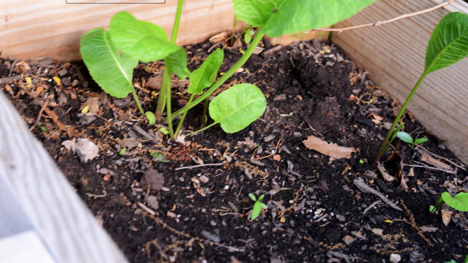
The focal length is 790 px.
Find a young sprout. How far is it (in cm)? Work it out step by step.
Pixel: (410, 139)
Opposite edges: (396, 135), (424, 142)
Span in pixels = √((424 - 396)² + (142 - 135)²) = 29 px
Actual span ≈ 3.1 cm
Distance from the camera = focal length × actual span / span in pixels = 790 × 3.1 / 29 = 84.4 cm
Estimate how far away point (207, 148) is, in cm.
78.9
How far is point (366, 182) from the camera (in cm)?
79.4
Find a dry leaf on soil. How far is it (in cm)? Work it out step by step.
Pixel: (329, 148)
Opposite edges: (302, 140), (351, 155)
Span in pixels = √((351 - 302)² + (155 - 140)²) = 51 px
Actual span ≈ 5.3 cm
Distance from the camera = focal length × actual span / span in pixels = 790 × 5.3 / 51 = 82.1 cm
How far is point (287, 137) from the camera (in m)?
0.83
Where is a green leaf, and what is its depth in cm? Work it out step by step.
Pixel: (107, 63)
Opposite edges: (87, 32), (127, 95)
Span in pixels = √((127 - 87)² + (95 - 32)²) = 75 px
Actual span ≈ 7.4 cm
Distance from the camera = focal length × actual span / span in pixels = 790 × 7.4 / 75 = 77.9 cm
